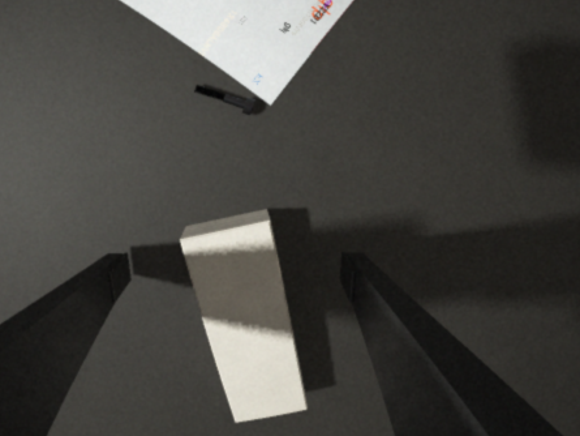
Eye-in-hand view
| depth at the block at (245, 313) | 130 millimetres |
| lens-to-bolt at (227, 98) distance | 124 millimetres |
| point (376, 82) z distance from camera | 134 millimetres |
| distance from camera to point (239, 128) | 132 millimetres |
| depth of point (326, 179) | 140 millimetres |
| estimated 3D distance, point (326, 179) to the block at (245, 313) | 55 millimetres |
